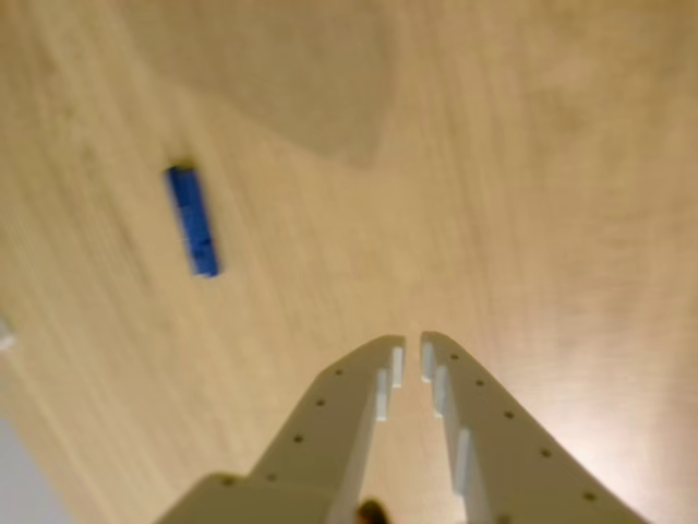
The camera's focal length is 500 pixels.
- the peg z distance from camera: 0.198 meters.
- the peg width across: 0.012 meters.
